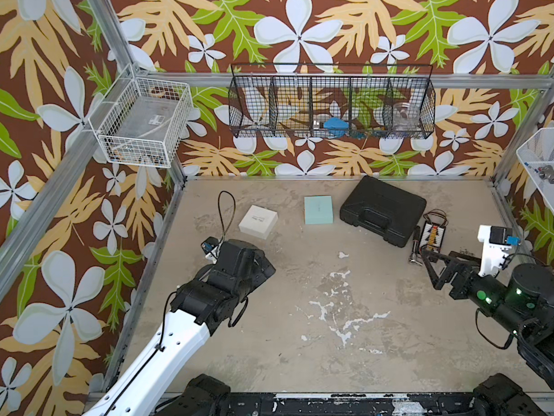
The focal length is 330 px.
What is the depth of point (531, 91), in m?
1.002
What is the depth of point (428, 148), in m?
1.176
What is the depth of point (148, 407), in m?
0.439
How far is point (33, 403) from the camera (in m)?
0.624
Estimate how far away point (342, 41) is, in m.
0.881
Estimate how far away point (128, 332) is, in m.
0.925
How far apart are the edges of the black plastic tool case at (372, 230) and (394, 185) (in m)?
0.178
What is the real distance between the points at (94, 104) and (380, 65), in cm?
74.0
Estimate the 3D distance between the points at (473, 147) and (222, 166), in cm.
90.8
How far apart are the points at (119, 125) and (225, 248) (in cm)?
52.2
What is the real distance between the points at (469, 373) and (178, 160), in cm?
113.5
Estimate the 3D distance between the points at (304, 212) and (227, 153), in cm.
36.8
